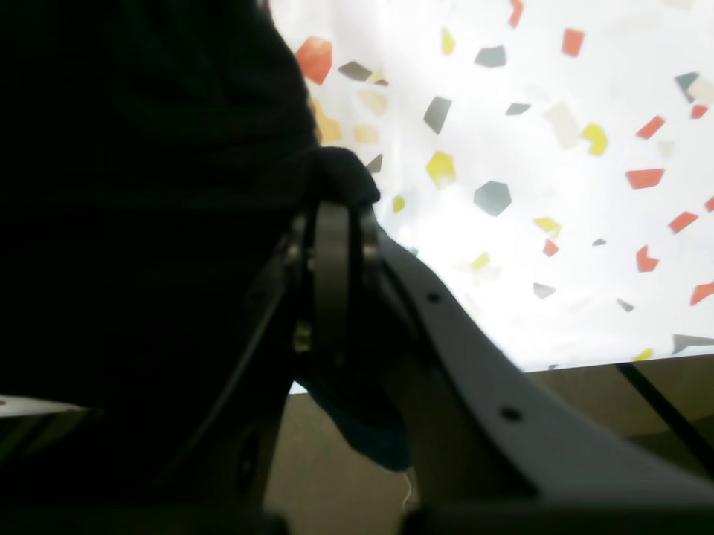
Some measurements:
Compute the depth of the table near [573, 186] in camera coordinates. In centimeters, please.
About 16.0 cm
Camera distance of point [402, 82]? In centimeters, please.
About 14.2 cm
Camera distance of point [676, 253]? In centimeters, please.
About 17.4 cm
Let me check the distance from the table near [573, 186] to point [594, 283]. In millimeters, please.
About 45 mm
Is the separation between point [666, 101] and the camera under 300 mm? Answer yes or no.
Yes
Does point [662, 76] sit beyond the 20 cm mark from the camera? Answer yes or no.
No
